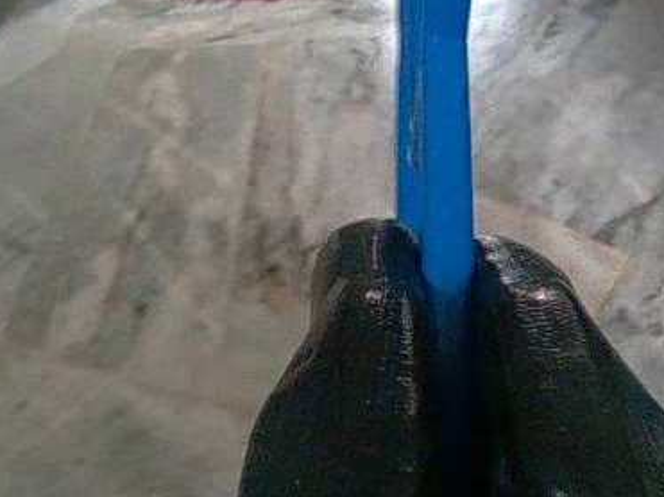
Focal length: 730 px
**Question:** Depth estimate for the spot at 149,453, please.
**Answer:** ~860mm

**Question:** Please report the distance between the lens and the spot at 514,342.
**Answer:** ~67mm

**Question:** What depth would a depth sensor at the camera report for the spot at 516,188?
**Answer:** ~1112mm

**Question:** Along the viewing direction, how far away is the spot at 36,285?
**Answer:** ~1036mm

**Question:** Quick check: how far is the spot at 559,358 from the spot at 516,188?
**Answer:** ~1086mm

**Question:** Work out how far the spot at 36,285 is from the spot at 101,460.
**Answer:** ~296mm

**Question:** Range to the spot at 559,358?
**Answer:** ~65mm

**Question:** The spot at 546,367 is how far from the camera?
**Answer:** ~64mm

